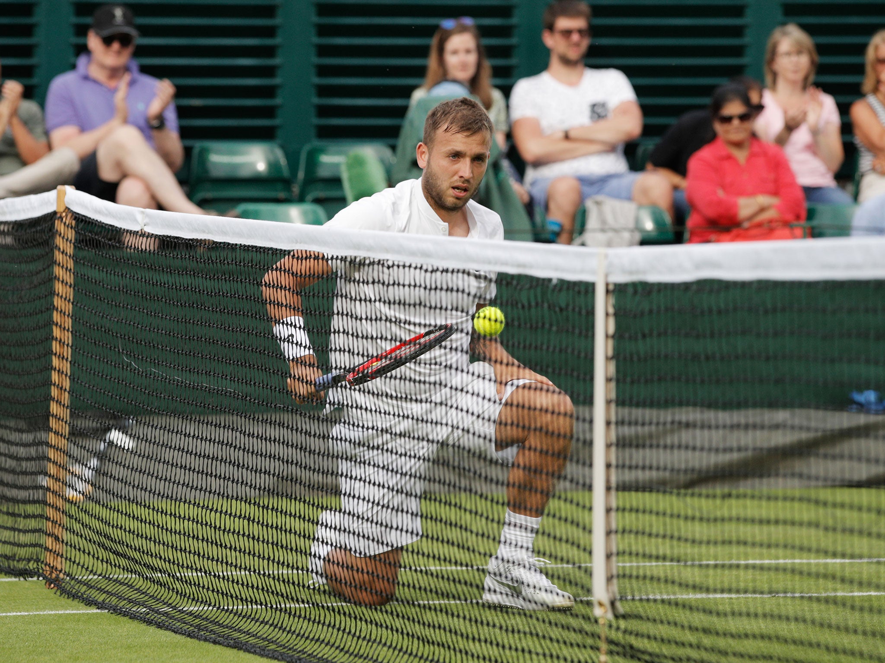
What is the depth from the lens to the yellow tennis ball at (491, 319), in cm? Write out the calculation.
Edges: (473, 321), (505, 321)
Physical size across the line of sight ~ 10.4 cm
Size in the image = 505 - 473 = 32 px
Focal length ~ 2460 px
Distance from the camera = focal length * physical size / size in the image = 2460 * 10.4 / 32 = 799.5 cm
